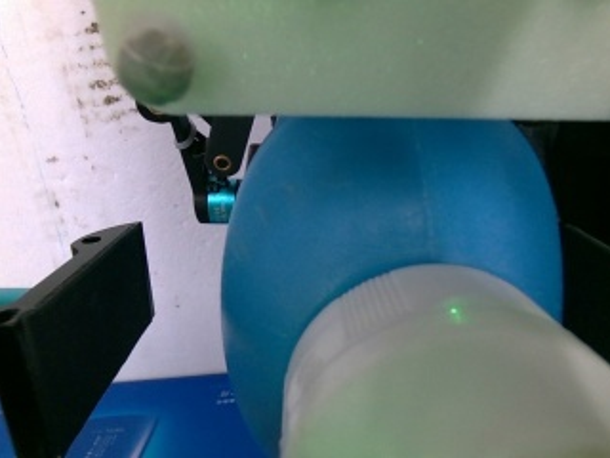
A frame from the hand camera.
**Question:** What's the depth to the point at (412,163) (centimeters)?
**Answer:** 6.4 centimeters

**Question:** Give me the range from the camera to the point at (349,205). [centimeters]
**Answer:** 6.4 centimeters

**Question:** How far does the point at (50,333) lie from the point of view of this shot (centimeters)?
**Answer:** 6.7 centimeters

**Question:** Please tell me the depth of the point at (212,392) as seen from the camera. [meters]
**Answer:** 0.321 meters

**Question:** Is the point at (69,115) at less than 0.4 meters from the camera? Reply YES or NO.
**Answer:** YES

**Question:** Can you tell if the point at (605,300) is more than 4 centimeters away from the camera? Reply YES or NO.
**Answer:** YES

